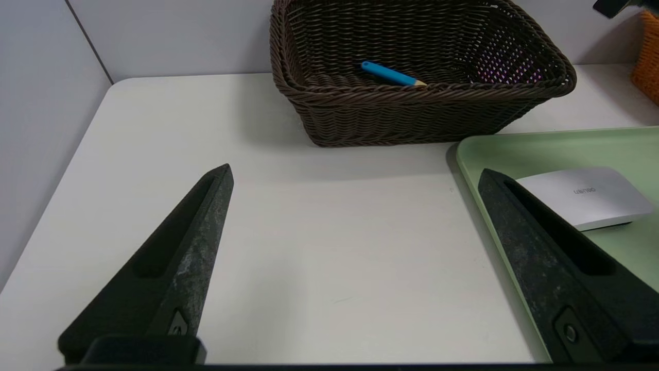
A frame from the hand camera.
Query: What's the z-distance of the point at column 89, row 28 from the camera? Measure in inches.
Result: Its depth is about 16.1 inches.
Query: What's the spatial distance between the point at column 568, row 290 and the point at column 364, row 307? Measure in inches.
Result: It comes to 8.3 inches.
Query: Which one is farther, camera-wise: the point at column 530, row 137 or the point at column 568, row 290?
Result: I'd go with the point at column 530, row 137.
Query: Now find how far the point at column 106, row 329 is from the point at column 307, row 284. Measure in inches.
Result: 9.0 inches
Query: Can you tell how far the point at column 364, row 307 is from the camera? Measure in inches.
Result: Close to 10.7 inches.
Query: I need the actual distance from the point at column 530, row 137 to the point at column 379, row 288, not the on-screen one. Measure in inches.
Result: Approximately 10.6 inches.
